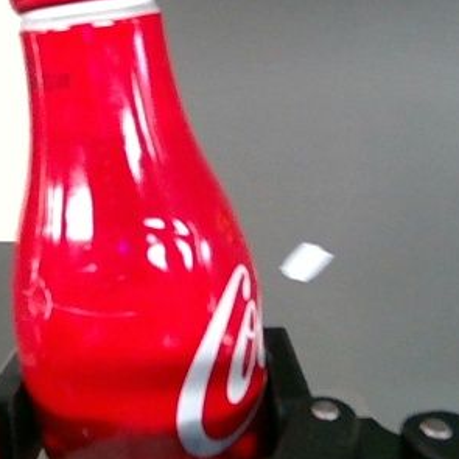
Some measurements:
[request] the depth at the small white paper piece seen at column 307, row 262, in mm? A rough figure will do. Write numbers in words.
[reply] Four hundred forty-four millimetres.
